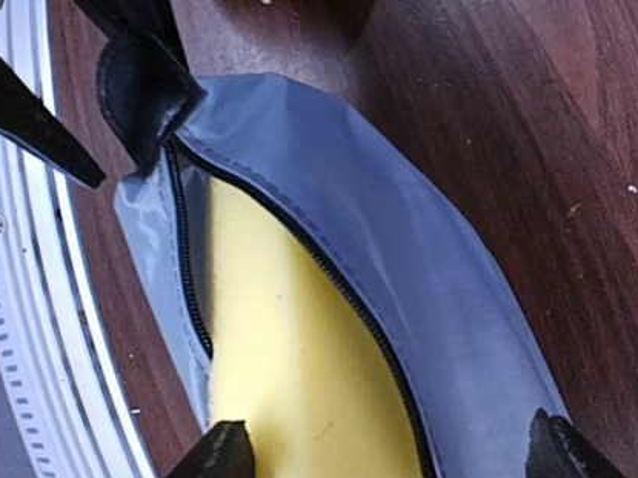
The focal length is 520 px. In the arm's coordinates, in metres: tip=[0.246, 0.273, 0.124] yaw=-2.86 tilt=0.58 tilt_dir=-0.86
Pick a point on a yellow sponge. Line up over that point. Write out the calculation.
Yellow sponge: pixel (300, 368)
Spot straight below the gripper: (391, 444)
Offset right in the picture ≈ -0.016 m
Offset up in the picture ≈ 0.016 m
Picture right, in the arm's axes = (cos(yaw), sin(yaw)) = (cos(-2.86), sin(-2.86)) = (-0.961, -0.278)
Picture up, in the arm's axes = (-sin(yaw), cos(yaw)) = (0.278, -0.961)
Move = offset right * picture right + offset up * picture up = -0.016 * (-0.961, -0.278) + 0.016 * (0.278, -0.961) = (0.020, -0.011) m
Goal = tip + move = (0.246, 0.273) + (0.020, -0.011) = (0.266, 0.262) m
Distance to move = sqrt(0.020^2 + (-0.011)^2) = 0.023 m
Already lined up (within 0.02 m)? 0.023 >= 0.02, so no
